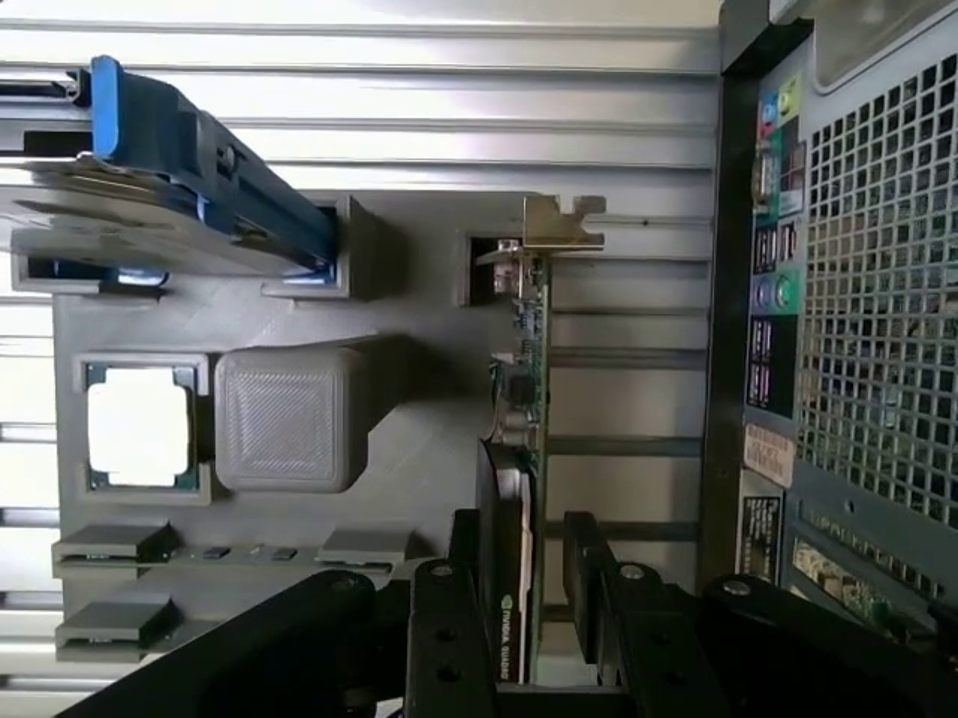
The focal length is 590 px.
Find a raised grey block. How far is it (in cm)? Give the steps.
Pixel: (288, 421)
Endpoints: (310, 344), (313, 491)
Span in the image = √((313 - 310)² + (491 - 344)²) = 147 px
Real span ≈ 2.9 cm
Distance = focal length × real span / span in the image = 590 × 2.9 / 147 = 11.6 cm
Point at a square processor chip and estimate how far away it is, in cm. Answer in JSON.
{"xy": [139, 427], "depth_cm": 24.5}
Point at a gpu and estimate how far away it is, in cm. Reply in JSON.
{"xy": [524, 376], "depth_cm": 19.0}
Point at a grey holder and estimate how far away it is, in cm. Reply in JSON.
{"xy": [406, 299], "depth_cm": 25.5}
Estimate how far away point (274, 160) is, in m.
0.257
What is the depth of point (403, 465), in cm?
26.0
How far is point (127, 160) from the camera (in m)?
0.095
